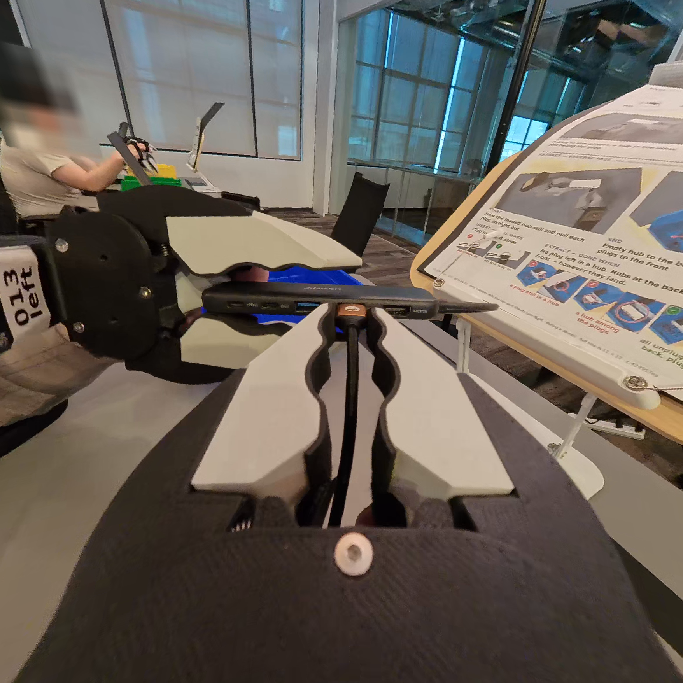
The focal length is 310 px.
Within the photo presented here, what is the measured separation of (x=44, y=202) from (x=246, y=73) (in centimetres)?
382.0

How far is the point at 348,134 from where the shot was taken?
483.6cm

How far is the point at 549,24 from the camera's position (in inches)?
123.47

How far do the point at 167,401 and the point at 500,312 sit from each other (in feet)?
1.321

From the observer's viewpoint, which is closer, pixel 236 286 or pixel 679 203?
pixel 236 286

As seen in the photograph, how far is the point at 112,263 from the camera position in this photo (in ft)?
0.505

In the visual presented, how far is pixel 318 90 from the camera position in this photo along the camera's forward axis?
458.5 centimetres

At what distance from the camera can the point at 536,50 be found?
338.5 cm

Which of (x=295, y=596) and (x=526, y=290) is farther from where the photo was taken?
(x=526, y=290)

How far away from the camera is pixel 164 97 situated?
3944 mm

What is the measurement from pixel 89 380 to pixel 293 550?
314 mm

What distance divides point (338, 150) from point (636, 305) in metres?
5.560

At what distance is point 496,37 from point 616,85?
2.148 m

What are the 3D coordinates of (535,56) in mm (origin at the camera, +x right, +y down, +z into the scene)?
(2203, -3221, 3452)

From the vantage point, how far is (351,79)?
4.483 metres

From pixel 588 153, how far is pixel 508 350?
1985 mm

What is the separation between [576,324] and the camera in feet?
0.850

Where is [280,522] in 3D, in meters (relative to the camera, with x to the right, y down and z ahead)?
(-0.011, 0.033, 0.057)

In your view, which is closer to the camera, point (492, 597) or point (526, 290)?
point (492, 597)

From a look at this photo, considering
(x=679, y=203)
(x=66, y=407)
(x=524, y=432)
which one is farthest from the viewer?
(x=66, y=407)

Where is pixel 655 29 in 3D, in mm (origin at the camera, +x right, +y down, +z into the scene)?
(3262, -3223, 3108)

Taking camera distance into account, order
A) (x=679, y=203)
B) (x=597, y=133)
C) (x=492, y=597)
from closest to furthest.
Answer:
(x=492, y=597), (x=679, y=203), (x=597, y=133)

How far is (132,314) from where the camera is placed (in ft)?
0.528
